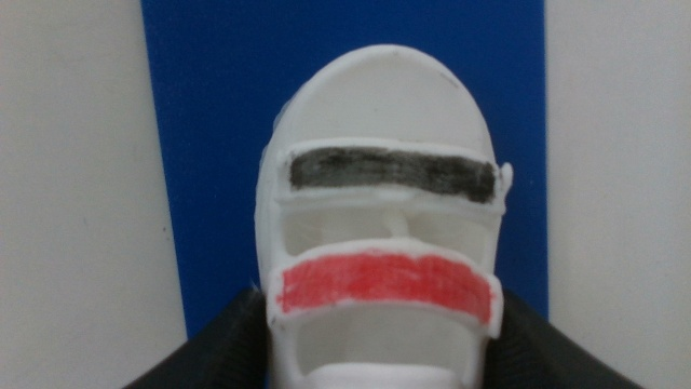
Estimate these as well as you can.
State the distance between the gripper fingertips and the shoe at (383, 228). It's 38 millimeters.
